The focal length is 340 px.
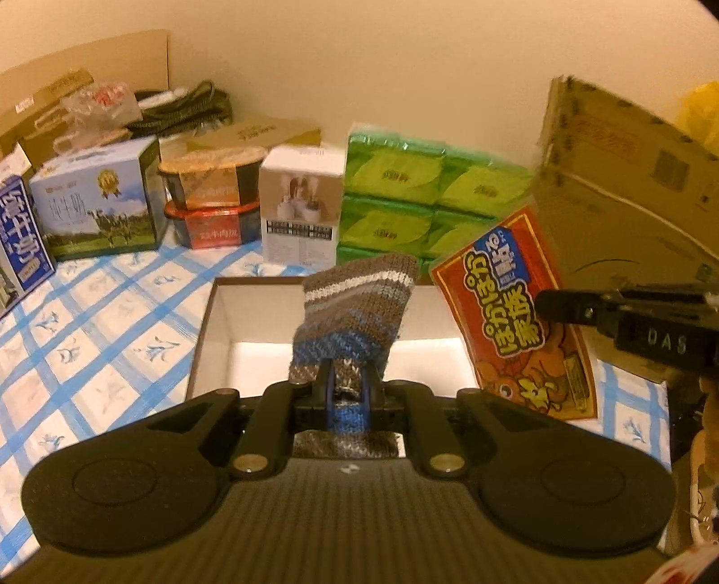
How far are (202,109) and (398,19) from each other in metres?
0.74

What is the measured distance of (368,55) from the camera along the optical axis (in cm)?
86.0

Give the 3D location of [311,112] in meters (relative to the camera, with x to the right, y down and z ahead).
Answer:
(-0.132, -0.601, 1.062)

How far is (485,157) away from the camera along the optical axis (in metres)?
0.41

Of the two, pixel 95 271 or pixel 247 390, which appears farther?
pixel 95 271

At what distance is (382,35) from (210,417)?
3.531 ft

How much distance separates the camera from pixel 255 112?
114.9 centimetres

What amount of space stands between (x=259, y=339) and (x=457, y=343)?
28.3 centimetres

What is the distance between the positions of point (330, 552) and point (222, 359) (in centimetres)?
37.2

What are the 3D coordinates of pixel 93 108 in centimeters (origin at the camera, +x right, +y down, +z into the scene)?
(-79.1, -54.4, 70.2)

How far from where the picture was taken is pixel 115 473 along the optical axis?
4.7 cm

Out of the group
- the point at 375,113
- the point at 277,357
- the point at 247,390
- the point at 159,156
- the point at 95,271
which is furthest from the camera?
the point at 375,113

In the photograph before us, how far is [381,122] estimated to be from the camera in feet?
3.22

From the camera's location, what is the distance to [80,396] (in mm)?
327

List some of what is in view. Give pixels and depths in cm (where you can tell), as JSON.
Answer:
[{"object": "blue-checked cloth", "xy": [90, 313], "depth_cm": 44.1}, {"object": "flat red snack packet", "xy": [516, 327]}, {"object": "open brown box", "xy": [202, 341], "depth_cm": 30.4}, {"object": "striped knit sock", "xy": [354, 306]}]

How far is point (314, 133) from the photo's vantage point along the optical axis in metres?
1.04

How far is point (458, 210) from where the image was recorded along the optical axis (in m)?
0.45

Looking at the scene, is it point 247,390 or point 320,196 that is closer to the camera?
point 247,390
